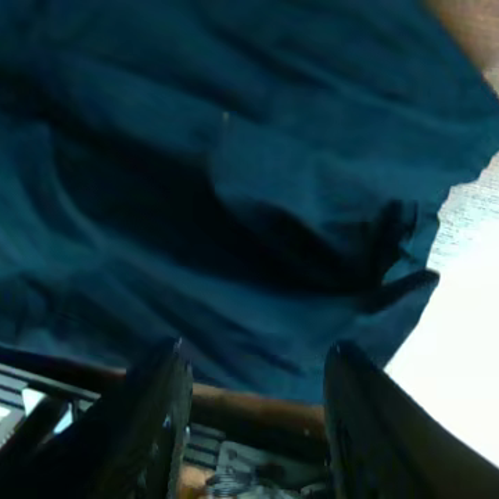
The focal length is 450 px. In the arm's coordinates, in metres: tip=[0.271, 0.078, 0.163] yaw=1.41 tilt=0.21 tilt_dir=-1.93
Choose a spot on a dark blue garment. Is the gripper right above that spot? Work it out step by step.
Dark blue garment: pixel (125, 173)
Where the gripper would land: (315, 210)
Offset right in the image ≈ -0.100 m
Offset up in the image ≈ 0.015 m
Image right, in the arm's axes = (cos(yaw), sin(yaw)) = (cos(1.41), sin(1.41)) = (0.160, 0.987)
Image up, in the arm's axes = (-sin(yaw), cos(yaw)) = (-0.987, 0.160)
Move = offset right × image right + offset up × image up = -0.100 × (0.160, 0.987) + 0.015 × (-0.987, 0.160) = (-0.031, -0.096) m
Target = tip + move = (0.271, 0.078) + (-0.031, -0.096) = (0.240, -0.018) m
Distance to move = √((-0.031)² + (-0.096)²) = 0.101 m
Lined up (within 0.02 m)? 0.101 ≥ 0.02, so no
